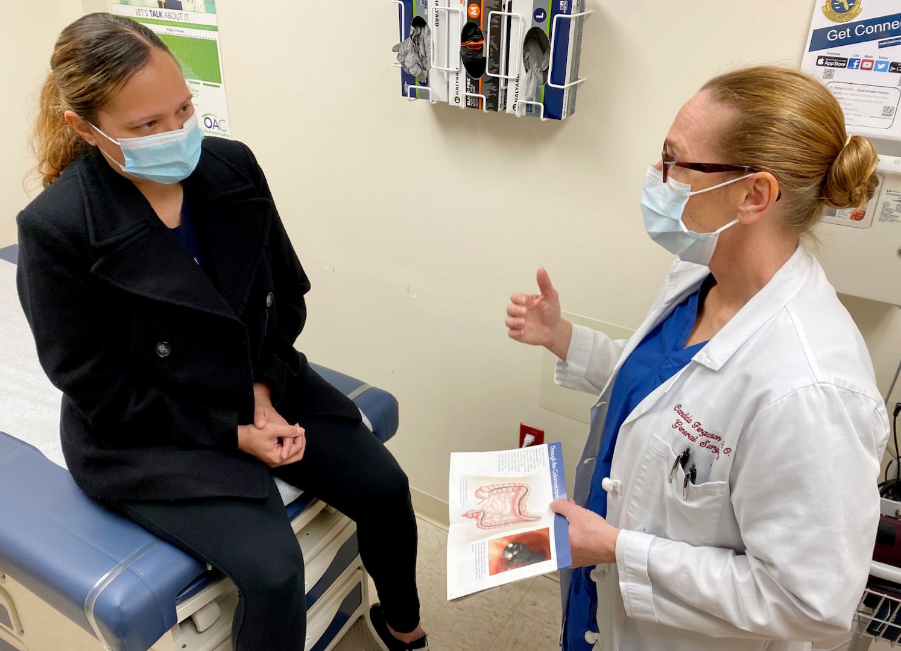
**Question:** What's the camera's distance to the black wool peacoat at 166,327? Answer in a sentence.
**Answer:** The photo places the black wool peacoat at 166,327 at a depth of 141 cm.

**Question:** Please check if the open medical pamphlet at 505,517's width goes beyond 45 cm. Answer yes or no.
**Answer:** No

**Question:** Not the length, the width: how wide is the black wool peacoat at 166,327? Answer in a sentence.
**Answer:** The true width of the black wool peacoat at 166,327 is 54 cm.

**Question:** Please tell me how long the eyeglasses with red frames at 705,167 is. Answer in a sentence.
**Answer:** The maximum extent of the eyeglasses with red frames at 705,167 is roughly 16 cm.

